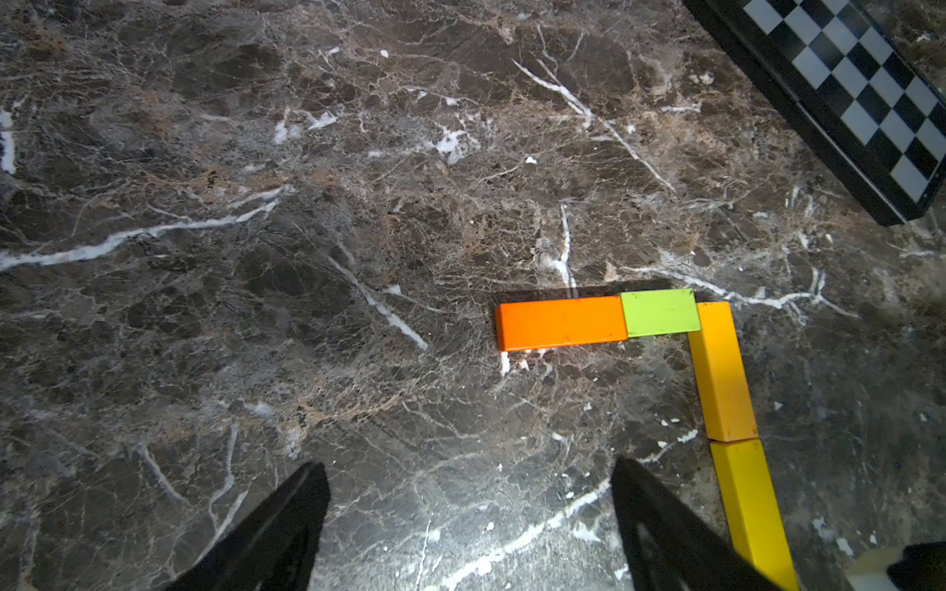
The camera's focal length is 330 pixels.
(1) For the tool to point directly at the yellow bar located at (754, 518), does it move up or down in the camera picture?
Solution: Down.
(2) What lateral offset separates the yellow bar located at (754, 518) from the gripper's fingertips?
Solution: 19.1 cm to the right.
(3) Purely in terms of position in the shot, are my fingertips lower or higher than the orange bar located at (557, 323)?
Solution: Lower.
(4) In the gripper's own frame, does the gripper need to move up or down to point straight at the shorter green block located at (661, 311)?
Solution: Down.
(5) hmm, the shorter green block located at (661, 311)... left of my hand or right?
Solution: Right.
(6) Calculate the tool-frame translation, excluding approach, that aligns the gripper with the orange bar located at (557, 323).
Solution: 6.1 cm to the right, then 3.2 cm down.
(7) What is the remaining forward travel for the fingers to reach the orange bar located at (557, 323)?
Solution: 12.4 cm.
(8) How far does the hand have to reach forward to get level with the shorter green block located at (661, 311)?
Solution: 14.1 cm.
